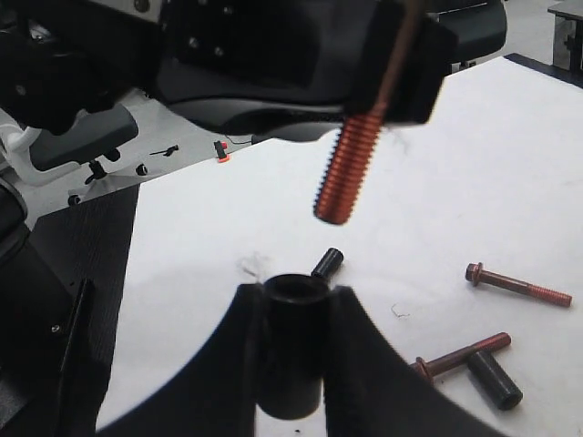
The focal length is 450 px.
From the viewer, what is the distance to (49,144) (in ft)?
5.72

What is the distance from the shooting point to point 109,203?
0.66 metres

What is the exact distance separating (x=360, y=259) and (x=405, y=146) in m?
0.21

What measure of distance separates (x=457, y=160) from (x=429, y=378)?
288 millimetres

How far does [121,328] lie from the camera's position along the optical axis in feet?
1.43

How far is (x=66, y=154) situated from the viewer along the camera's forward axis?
1.72m

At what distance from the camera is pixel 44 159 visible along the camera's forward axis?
168.4cm

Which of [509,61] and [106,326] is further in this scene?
[509,61]

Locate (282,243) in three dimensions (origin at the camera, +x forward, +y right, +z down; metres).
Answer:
(0.476, -0.014, 0.047)

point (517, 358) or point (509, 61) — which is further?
point (509, 61)

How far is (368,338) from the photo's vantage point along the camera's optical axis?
0.09 meters

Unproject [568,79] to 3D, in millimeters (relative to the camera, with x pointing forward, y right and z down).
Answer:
(603, 365, -161)

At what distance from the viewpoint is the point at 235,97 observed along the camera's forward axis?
119 mm

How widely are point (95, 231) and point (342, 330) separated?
1.905 feet

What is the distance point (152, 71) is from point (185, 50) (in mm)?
16

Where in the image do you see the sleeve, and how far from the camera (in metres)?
(293, 350), 0.107 metres

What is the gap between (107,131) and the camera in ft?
5.87

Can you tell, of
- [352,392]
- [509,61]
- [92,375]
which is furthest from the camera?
[509,61]
